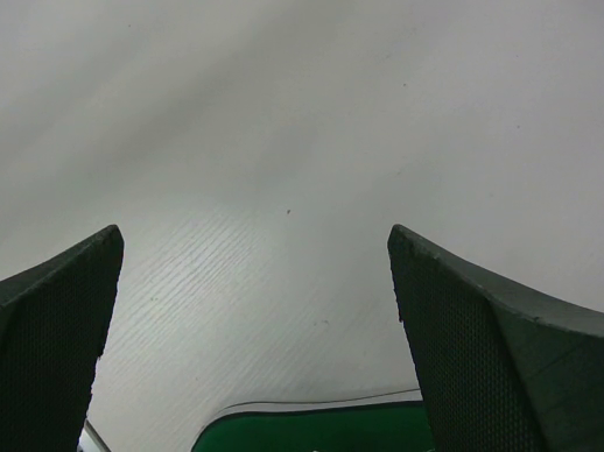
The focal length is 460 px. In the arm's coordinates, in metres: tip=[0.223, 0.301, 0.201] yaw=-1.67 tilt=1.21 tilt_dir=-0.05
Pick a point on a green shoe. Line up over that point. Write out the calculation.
Green shoe: at (320, 431)
Going straight down, the gripper lands at: (291, 289)
Offset right in the picture ≈ 0.016 m
Offset up in the picture ≈ -0.085 m
Picture right, in the arm's axes = (cos(yaw), sin(yaw)) = (cos(-1.67), sin(-1.67)) = (-0.099, -0.995)
Picture up, in the arm's axes = (-sin(yaw), cos(yaw)) = (0.995, -0.099)
Move = offset right × picture right + offset up × picture up = 0.016 × (-0.099, -0.995) + (-0.085) × (0.995, -0.099) = (-0.086, -0.008) m
Goal = tip + move = (0.223, 0.301) + (-0.086, -0.008) = (0.137, 0.293) m
Length of the move = √((-0.086)² + (-0.008)²) = 0.086 m
Lined up before moving (within 0.02 m)? 0.086 ≥ 0.02, so no
